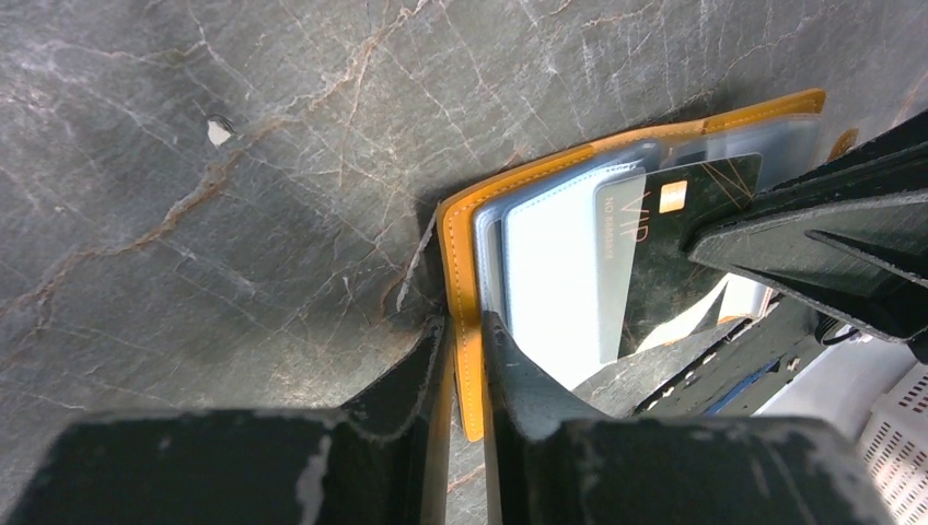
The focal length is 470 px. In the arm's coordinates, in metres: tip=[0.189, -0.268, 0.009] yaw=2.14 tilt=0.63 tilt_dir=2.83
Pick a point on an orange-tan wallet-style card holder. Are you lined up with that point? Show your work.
Orange-tan wallet-style card holder: pixel (800, 103)
Going straight down, the gripper lands at: (458, 315)
Offset right in the picture ≈ 0.143 m
Offset up in the picture ≈ 0.055 m
Picture right, in the arm's axes = (cos(yaw), sin(yaw)) = (cos(2.14), sin(2.14)) = (-0.539, 0.842)
Picture up, in the arm's axes = (-sin(yaw), cos(yaw)) = (-0.842, -0.539)
Move = offset right × picture right + offset up × picture up = 0.143 × (-0.539, 0.842) + 0.055 × (-0.842, -0.539) = (-0.123, 0.091) m
Goal = tip + move = (0.189, -0.268) + (-0.123, 0.091) = (0.066, -0.177) m
Length of the move = √((-0.123)² + 0.091²) = 0.153 m
Lined up (within 0.02 m)? 0.153 ≥ 0.02, so no
